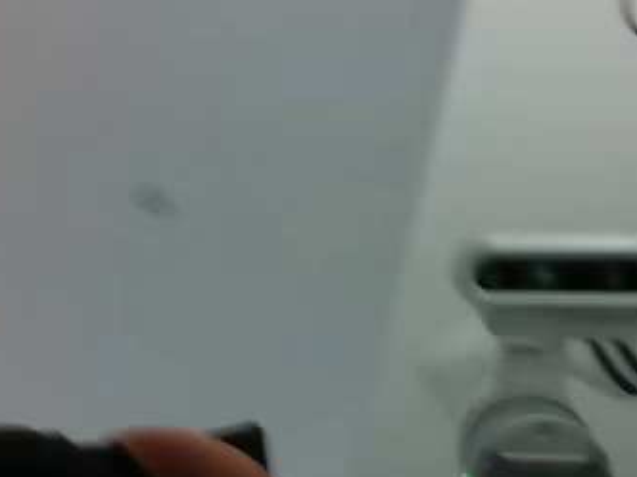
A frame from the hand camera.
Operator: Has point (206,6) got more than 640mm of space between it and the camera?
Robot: Yes.
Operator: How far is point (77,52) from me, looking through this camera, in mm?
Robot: 900mm.
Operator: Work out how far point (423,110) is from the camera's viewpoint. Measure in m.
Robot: 0.890m.
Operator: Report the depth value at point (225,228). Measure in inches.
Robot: 34.9in.
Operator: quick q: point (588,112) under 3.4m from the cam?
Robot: Yes.
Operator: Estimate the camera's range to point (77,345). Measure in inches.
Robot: 34.9in.
